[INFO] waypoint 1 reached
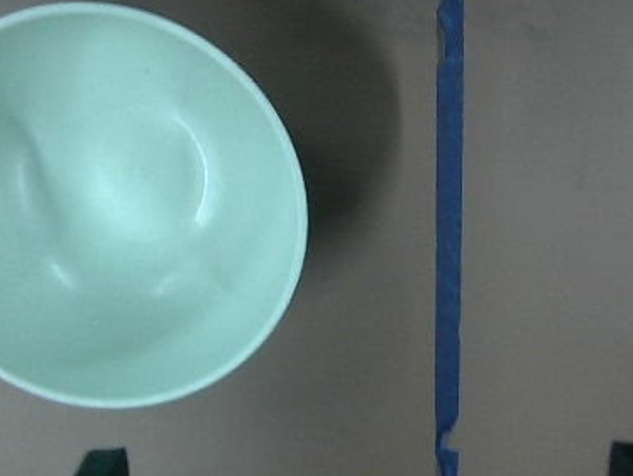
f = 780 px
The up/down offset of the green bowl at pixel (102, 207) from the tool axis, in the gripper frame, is 3.5 cm up.
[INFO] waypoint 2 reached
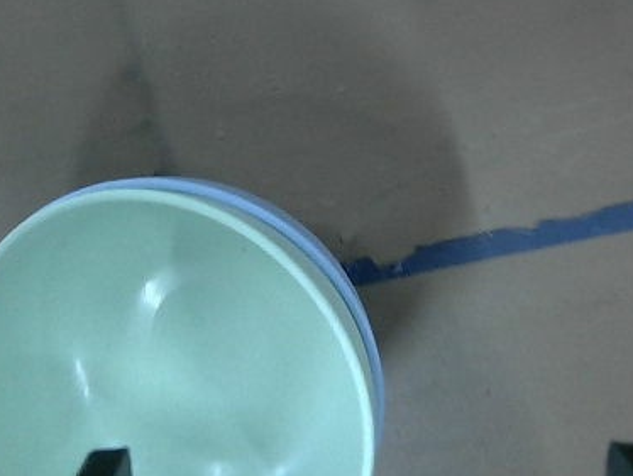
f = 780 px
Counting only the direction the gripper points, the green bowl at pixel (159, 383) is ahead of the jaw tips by 12.9 cm.
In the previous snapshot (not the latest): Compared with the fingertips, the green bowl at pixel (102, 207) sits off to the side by 9.1 cm left.
